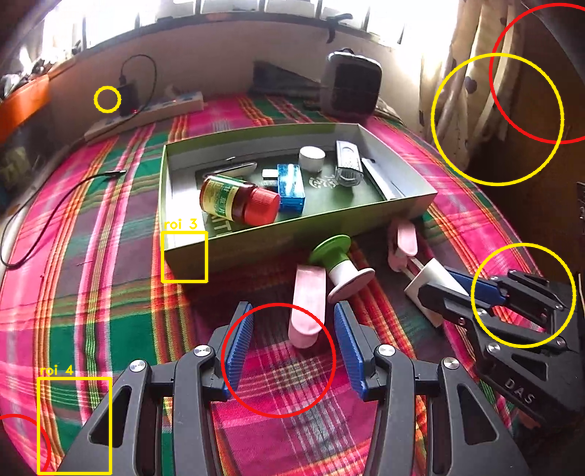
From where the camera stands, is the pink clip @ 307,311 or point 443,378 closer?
Looks like point 443,378.

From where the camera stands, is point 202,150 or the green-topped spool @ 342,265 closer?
The green-topped spool @ 342,265, by the look of it.

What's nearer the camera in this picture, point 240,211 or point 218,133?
Point 240,211, I think.

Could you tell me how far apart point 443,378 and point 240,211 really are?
My estimate is 148 millimeters.

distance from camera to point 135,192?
Looks like 188 millimeters.

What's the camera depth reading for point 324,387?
Point 324,387 sits about 110 millimeters away.

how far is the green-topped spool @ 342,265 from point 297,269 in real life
approx 27 millimeters

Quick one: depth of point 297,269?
Roughly 133 millimeters.

